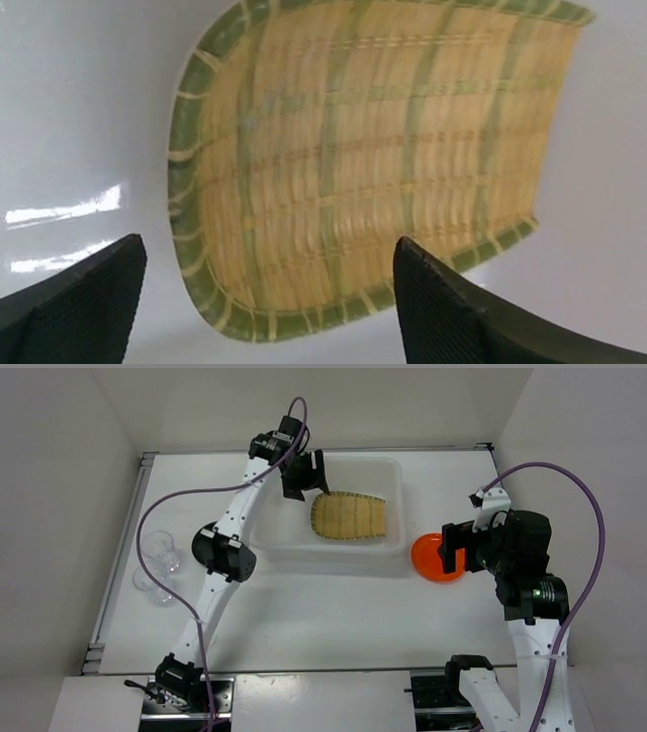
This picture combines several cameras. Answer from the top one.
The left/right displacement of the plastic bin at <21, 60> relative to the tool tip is 3.6 in to the left.
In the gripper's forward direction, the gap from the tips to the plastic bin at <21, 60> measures 2.8 in.
